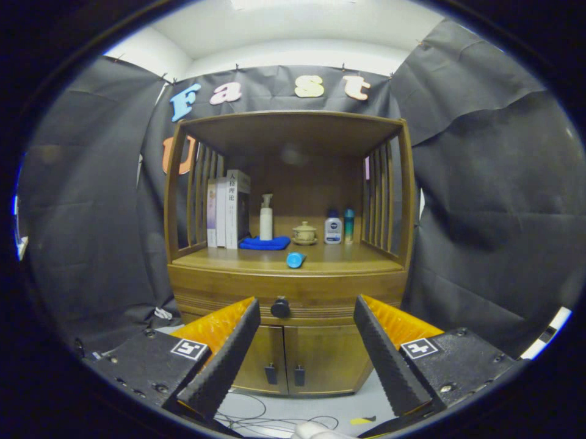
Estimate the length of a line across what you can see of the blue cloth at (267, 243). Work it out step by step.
True size ≈ 16.0 cm
Opposite edges: (238, 244), (288, 243)
Size in pixels = sqrt((288 - 238)^2 + (244 - 243)^2) = 50 px
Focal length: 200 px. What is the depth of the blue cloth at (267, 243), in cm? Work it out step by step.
Distance = focal length * true size / size in pixels = 200 * 16.0 / 50 = 64.0 cm
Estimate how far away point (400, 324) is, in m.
0.095
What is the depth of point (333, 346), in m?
0.396
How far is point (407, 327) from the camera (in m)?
0.089
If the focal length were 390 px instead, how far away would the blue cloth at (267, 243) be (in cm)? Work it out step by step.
Distance = focal length * true size / size in pixels = 390 * 16.0 / 50 = 124.8 cm
